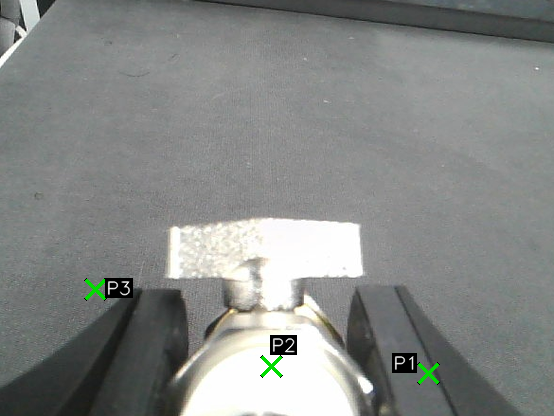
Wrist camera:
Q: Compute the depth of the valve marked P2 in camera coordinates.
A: About 9 cm.
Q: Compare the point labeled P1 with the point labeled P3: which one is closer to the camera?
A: The point labeled P1.
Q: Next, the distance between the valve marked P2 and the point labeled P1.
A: About 3 cm.
